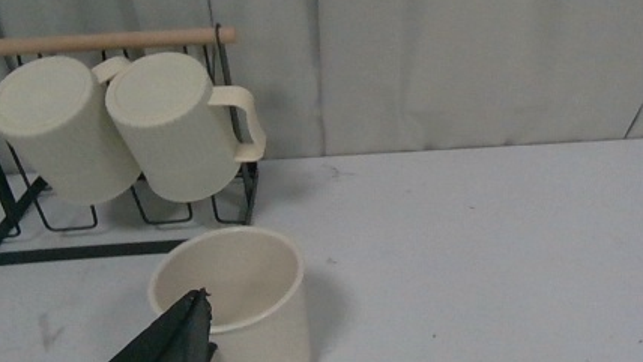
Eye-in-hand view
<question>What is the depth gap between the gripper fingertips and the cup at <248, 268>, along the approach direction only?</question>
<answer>253 millimeters ahead.</answer>
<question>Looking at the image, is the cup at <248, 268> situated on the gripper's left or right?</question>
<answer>Should be left.</answer>
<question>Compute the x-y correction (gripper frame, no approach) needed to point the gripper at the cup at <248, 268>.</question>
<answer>The gripper should go 103 millimeters to the left and 210 millimeters down.</answer>
